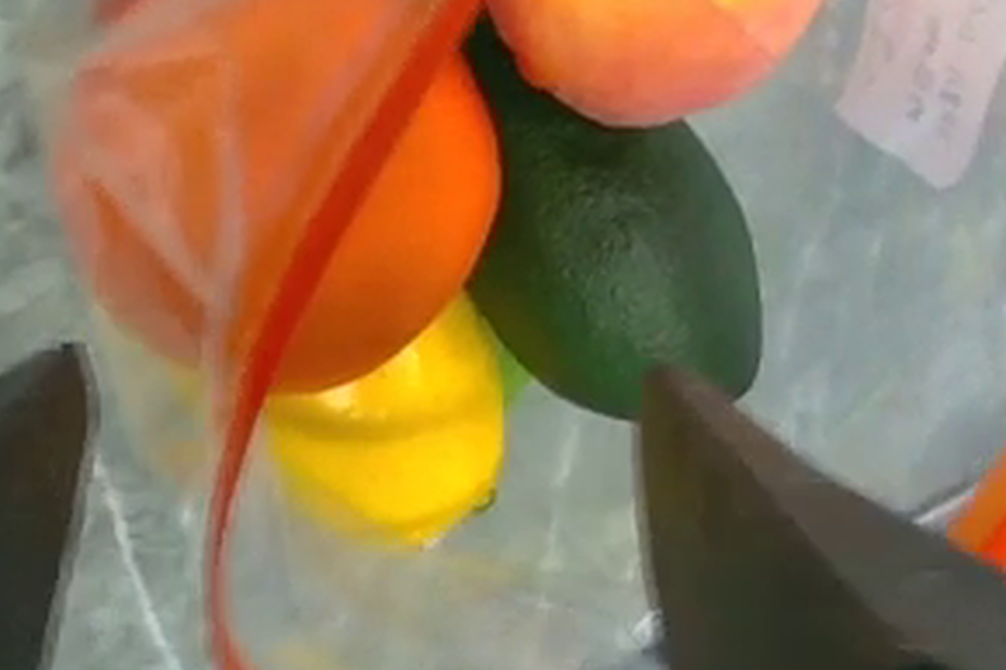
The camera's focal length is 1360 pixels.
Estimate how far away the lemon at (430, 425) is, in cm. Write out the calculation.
Physical size ≈ 5.1 cm
Endpoints: (294, 495), (507, 386)
Apparent size = √((507 - 294)² + (495 - 386)²) = 239 px
Depth = focal length × physical size / apparent size = 1360 × 5.1 / 239 = 29.0 cm
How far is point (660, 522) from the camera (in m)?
0.13
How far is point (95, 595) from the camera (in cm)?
36.0
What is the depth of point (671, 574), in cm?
13.0
